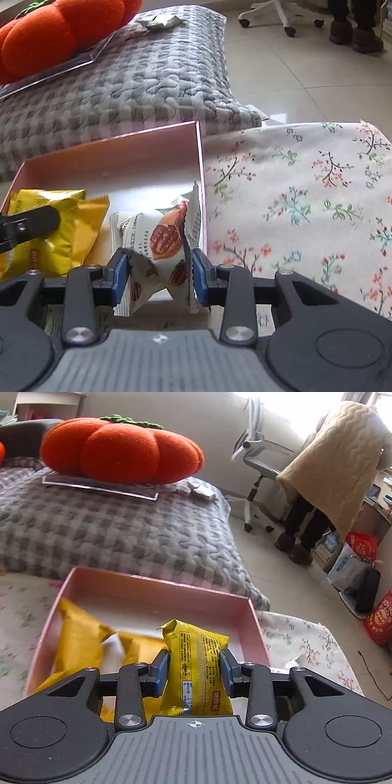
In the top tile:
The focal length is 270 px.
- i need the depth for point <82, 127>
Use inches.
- ~13.2 inches
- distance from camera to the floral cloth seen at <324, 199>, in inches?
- ~10.3 inches
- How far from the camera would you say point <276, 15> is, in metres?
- ~1.452 metres
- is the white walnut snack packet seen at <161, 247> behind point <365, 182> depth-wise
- no
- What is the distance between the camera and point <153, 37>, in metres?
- ~0.457 metres
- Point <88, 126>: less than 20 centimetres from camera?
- no
